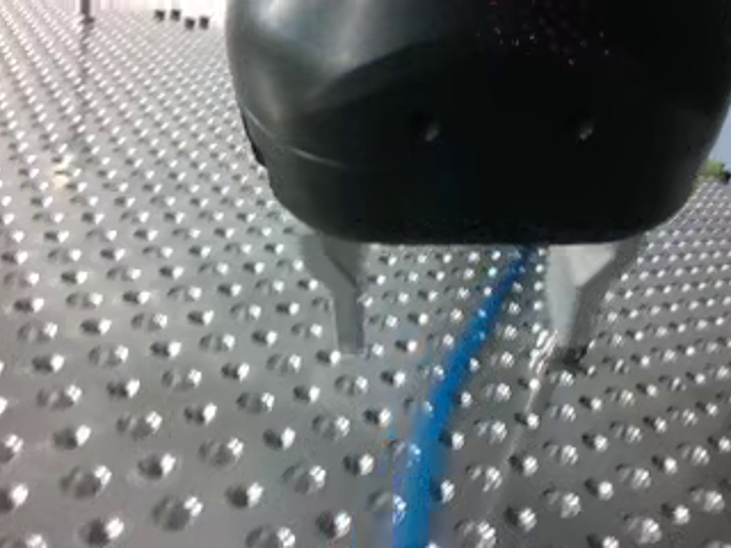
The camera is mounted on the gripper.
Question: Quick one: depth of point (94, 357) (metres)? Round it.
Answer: Maybe 0.18 metres.

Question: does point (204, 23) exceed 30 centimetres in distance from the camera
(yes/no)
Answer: Yes.

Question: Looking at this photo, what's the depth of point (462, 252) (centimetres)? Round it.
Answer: It's 30 centimetres away.

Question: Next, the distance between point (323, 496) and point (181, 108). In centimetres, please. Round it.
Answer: Best guess: 30 centimetres.

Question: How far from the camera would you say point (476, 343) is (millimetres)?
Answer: I'd say 229 millimetres.

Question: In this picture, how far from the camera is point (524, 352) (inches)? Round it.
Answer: Around 9 inches.

